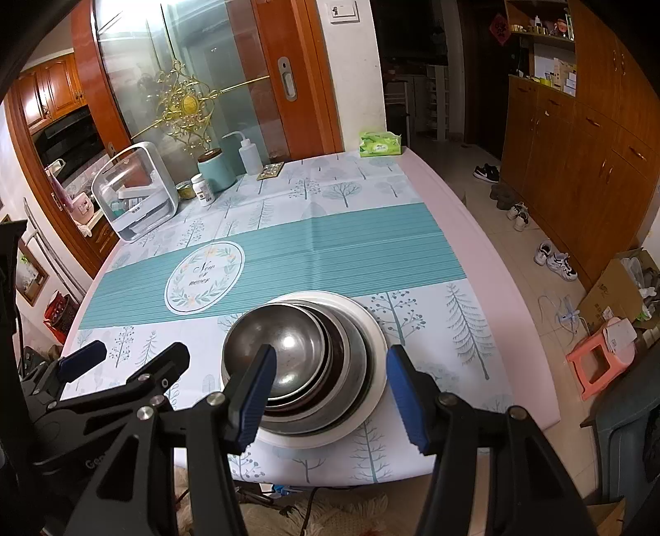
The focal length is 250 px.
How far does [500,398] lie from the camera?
0.241 meters

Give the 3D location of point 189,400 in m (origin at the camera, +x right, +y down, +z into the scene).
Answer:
(-0.214, 0.176, 0.307)

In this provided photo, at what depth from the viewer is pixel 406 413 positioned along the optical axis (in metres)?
0.092

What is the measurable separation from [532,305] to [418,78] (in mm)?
2709

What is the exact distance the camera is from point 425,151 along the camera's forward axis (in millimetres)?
2380

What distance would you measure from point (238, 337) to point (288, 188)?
512 millimetres

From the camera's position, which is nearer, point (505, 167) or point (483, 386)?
point (483, 386)

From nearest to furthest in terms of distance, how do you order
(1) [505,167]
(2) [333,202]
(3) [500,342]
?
(3) [500,342] < (2) [333,202] < (1) [505,167]

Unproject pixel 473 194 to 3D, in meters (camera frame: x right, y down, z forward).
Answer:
(1.171, -0.733, 1.738)

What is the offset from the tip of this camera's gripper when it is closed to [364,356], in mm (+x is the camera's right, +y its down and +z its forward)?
(36, 45, 147)

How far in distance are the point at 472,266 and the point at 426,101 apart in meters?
3.051

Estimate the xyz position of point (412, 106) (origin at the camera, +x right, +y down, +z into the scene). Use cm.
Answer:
(92.9, -203.0, 225.0)

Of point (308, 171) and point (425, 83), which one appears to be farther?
point (425, 83)

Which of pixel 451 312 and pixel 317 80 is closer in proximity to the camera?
pixel 451 312

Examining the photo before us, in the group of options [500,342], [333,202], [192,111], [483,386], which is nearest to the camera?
[483,386]

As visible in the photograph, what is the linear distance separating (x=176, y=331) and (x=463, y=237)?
0.567 meters

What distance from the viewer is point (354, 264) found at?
16.99 inches

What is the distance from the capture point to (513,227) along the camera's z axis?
4.686 ft

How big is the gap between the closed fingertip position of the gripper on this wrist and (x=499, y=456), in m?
0.095

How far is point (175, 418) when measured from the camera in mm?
70

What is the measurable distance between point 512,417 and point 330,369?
7.50 inches

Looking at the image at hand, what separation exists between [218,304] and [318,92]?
694 mm

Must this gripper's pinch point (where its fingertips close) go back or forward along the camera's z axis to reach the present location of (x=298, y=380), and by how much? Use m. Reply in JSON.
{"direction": "forward", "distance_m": 0.098}

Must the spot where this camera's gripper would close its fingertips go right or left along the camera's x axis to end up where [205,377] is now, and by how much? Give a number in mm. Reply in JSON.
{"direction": "left", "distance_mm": 192}

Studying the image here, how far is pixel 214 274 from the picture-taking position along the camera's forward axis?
1.569 feet

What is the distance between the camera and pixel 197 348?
369 millimetres

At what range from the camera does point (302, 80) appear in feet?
1.966
